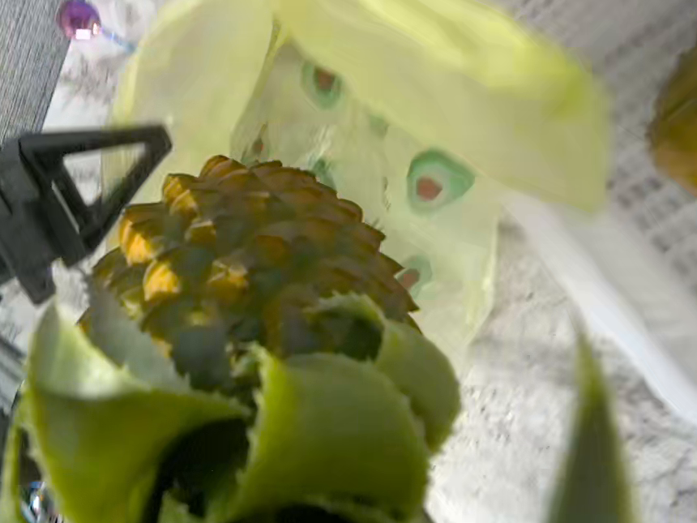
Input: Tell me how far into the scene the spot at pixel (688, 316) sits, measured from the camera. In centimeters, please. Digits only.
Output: 36.8
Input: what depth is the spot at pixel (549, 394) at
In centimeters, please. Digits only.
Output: 39.3
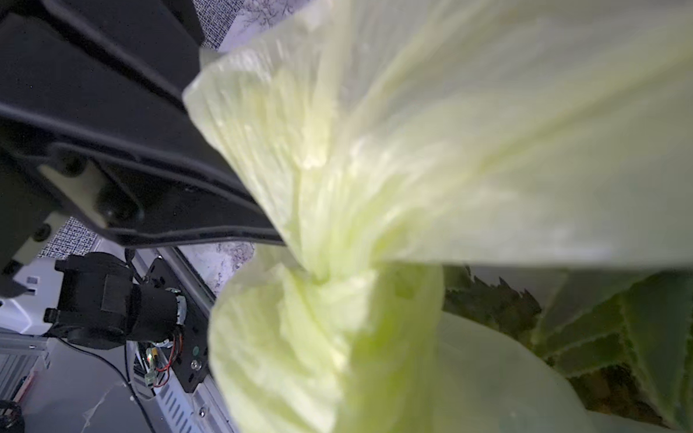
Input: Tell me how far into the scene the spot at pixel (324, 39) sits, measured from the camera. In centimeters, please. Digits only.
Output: 6.2
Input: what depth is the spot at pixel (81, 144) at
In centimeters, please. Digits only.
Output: 8.8
